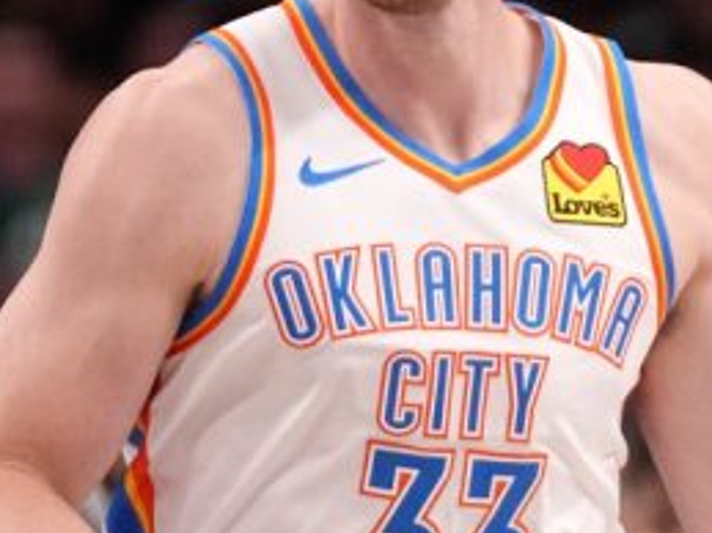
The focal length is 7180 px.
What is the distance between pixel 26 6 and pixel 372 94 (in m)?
15.7

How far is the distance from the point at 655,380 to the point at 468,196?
0.69m

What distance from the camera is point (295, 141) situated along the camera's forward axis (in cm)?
977

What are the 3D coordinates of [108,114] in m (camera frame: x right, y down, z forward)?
(-0.33, -0.20, 9.62)

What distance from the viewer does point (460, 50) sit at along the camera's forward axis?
1008cm

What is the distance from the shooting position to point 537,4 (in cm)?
2533

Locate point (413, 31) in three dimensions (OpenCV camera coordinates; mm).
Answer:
(81, -329, 10052)

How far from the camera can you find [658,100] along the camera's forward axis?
1041 cm

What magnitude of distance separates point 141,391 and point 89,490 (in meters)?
0.15

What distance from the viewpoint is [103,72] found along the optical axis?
2427 cm

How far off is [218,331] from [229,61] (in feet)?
1.56

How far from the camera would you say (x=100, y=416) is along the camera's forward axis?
9398 millimetres

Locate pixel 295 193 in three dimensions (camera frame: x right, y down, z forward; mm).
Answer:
(-81, -98, 9658)

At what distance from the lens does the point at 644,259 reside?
10004mm

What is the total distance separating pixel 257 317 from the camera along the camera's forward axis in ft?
31.2

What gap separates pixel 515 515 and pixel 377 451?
0.81 feet

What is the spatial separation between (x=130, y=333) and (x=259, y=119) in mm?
502

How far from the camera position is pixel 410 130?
9.95 meters
